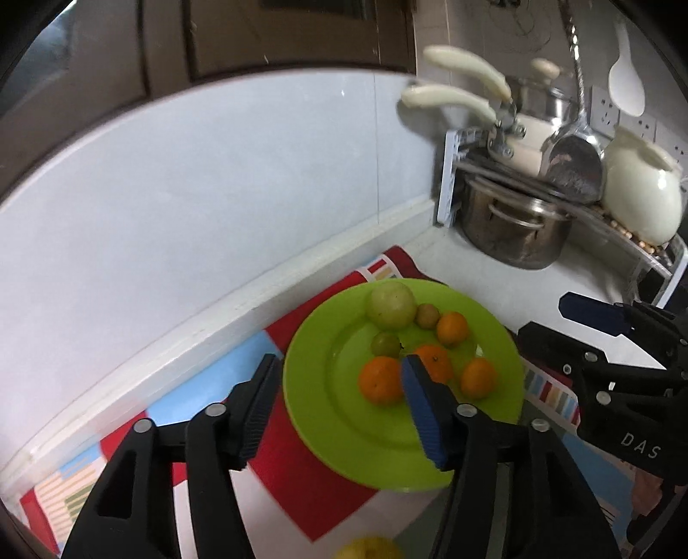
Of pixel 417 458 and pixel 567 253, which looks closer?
pixel 417 458

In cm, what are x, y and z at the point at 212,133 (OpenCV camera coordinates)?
(-9.7, -11.9, 15.5)

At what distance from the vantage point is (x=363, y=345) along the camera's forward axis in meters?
0.254

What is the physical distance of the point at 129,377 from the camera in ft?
0.604

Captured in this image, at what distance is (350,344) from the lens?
0.837 ft

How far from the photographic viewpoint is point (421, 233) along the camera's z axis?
0.407 metres

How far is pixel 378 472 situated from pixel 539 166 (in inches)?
14.93

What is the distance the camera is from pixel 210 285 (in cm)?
22.2

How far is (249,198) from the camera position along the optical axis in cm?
20.8

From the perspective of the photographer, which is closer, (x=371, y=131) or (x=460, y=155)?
(x=371, y=131)

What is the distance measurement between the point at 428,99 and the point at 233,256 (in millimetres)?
271

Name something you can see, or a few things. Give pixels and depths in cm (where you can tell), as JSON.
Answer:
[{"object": "yellow fruit", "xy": [370, 551]}, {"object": "steel pot", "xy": [512, 228], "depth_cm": 29.7}, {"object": "big green fruit", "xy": [390, 305], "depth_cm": 24.3}, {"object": "white wall", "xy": [194, 194], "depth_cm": 17.2}, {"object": "patterned mat", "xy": [301, 486], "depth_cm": 16.3}, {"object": "cream jug", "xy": [641, 194]}]

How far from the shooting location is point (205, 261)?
0.681 ft

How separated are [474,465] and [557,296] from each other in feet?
1.194

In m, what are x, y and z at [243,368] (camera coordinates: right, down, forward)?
(-0.094, 0.074, 0.237)

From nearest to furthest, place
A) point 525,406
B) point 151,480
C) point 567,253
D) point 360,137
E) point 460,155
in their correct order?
1. point 151,480
2. point 525,406
3. point 360,137
4. point 460,155
5. point 567,253

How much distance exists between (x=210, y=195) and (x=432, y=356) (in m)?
0.220

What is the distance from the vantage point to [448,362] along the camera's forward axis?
0.656 ft
